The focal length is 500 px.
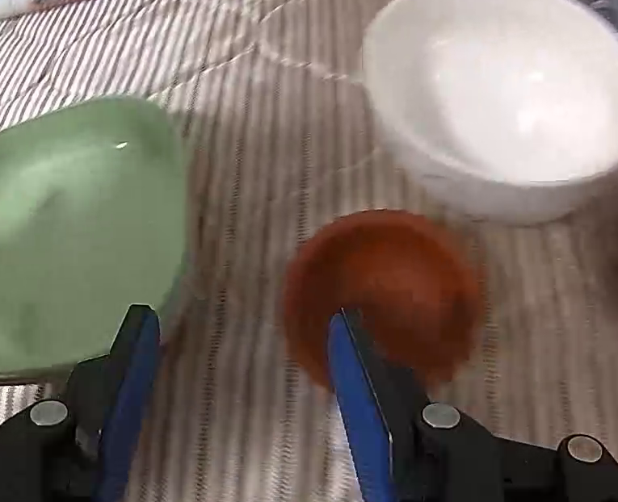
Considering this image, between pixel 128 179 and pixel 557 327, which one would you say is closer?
pixel 557 327

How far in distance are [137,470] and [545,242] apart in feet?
0.65

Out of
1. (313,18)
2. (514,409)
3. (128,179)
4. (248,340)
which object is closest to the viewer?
(514,409)

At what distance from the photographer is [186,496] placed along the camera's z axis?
0.17 m

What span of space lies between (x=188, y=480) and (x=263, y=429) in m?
0.04

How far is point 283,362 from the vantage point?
0.20 metres

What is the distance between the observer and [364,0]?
291mm

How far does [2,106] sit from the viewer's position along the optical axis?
0.957 ft

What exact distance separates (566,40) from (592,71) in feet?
0.07

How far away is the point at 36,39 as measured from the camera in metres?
0.32

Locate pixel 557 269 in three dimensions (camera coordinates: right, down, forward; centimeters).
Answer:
(10.9, 1.0, 19.9)

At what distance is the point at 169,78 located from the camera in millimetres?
277

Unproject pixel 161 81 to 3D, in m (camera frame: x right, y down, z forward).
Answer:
(-0.087, -0.102, 0.277)

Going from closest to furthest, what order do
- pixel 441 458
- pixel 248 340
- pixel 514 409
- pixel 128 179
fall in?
pixel 441 458 → pixel 514 409 → pixel 248 340 → pixel 128 179

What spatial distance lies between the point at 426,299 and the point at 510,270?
45mm

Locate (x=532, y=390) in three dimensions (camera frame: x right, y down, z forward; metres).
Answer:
(0.090, 0.057, 0.178)

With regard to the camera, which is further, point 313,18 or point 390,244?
point 313,18

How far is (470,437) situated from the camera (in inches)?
3.05

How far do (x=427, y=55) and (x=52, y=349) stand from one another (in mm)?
218

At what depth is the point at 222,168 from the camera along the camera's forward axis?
243 mm

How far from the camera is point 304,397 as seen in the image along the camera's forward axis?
189 mm

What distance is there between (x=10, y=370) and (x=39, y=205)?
0.348 feet
